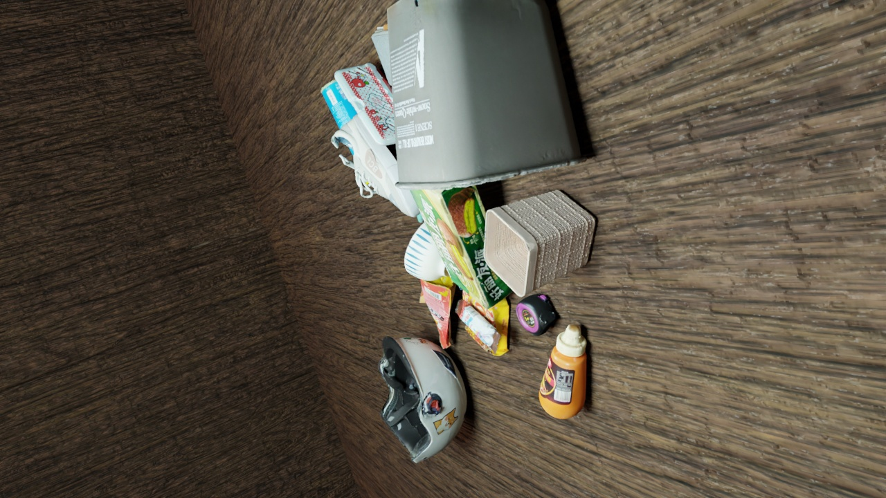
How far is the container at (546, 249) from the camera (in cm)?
80.0
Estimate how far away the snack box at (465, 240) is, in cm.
98.3
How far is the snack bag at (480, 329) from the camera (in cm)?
106.1
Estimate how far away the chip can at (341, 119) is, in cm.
127.4
